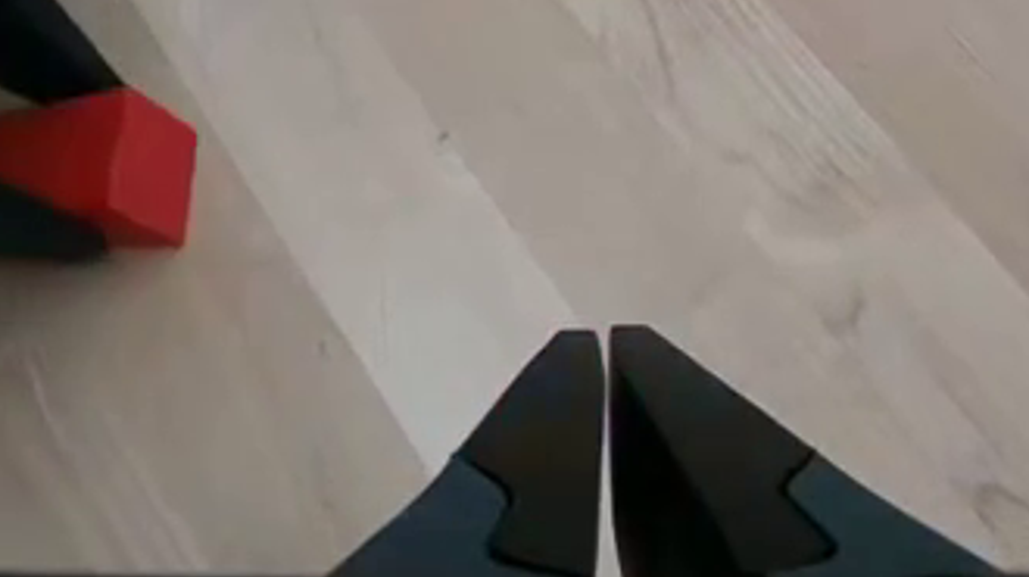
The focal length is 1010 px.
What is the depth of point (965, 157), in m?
0.254
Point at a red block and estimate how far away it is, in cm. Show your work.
Location: (98, 154)
Edge pixels: (49, 200), (106, 92)
Span in pixels = √((106 - 49)² + (200 - 92)²) = 122 px
Actual span ≈ 2.7 cm
Depth = focal length × actual span / span in pixels = 1010 × 2.7 / 122 = 22.4 cm
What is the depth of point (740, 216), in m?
0.245
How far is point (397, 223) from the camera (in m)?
0.240
